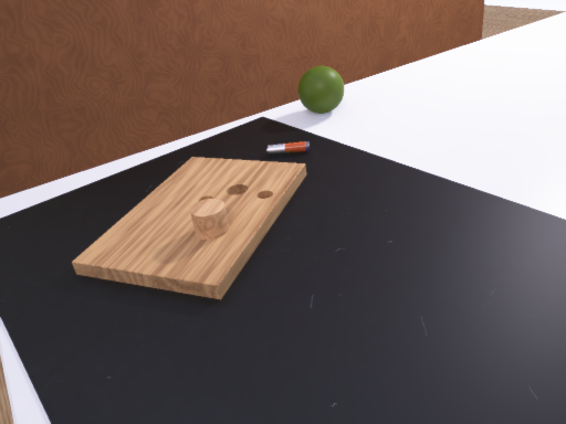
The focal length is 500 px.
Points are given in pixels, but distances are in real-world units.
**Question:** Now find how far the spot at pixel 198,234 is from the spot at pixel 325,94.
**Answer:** Approximately 28 cm

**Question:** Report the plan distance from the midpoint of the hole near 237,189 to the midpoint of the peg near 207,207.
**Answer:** Approximately 7 cm

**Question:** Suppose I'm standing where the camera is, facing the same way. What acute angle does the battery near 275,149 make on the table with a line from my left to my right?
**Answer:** Approximately 0°

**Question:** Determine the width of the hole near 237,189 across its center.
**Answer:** Approximately 2 cm

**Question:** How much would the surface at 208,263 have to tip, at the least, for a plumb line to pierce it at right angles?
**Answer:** Approximately 0°

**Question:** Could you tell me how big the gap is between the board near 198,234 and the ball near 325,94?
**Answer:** Approximately 14 cm

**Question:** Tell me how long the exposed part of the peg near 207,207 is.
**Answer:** Approximately 2 cm

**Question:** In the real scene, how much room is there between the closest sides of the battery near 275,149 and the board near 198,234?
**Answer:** Approximately 3 cm

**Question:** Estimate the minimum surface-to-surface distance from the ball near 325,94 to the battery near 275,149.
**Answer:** Approximately 9 cm

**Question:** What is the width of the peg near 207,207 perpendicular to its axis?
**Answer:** Approximately 3 cm

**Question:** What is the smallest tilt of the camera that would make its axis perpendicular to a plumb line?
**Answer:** Approximately 31°

